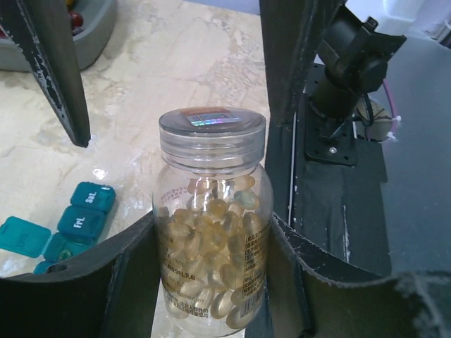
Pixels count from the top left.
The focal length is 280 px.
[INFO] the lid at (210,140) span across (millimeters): 37
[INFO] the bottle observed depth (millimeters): 96
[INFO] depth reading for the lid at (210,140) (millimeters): 88
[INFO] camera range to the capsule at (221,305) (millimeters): 112
